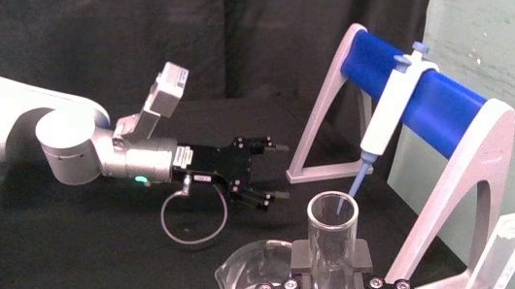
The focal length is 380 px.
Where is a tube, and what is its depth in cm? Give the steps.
Pixel: (332, 210)
Edge pixels: (310, 260), (352, 260)
Size in pixels = 352 - 310 = 42 px
Real size ≈ 1.5 cm
Distance from the camera = focal length × real size / size in pixels = 380 × 1.5 / 42 = 13.6 cm
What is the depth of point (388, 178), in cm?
116.8
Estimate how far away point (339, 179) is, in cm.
69.0
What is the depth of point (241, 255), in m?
0.358
